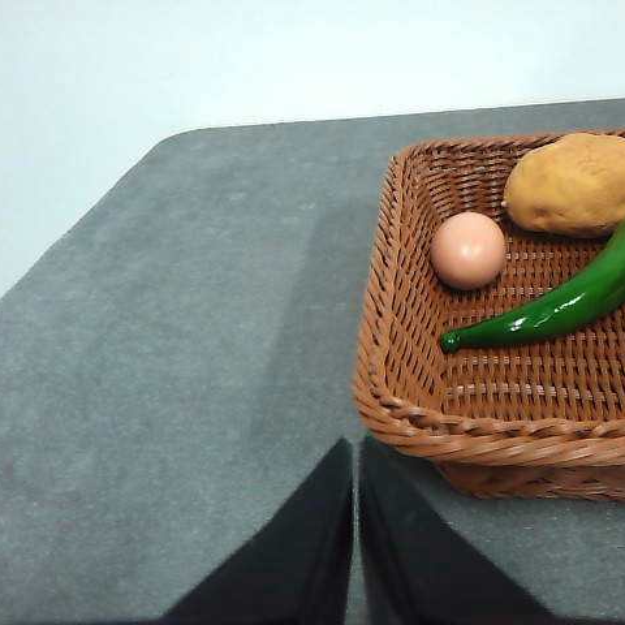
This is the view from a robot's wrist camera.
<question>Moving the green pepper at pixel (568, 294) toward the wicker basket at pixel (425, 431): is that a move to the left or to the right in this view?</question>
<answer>left</answer>
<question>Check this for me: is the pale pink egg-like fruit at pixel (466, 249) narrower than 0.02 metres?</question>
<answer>no</answer>
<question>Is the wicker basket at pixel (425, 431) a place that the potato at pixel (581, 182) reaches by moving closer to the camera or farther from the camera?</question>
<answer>closer</answer>
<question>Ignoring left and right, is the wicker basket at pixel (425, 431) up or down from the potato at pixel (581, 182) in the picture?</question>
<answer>down</answer>
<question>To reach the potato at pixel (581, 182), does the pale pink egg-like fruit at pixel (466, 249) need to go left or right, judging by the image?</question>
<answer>right</answer>
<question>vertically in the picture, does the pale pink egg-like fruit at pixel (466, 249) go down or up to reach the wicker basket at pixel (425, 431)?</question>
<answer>down</answer>
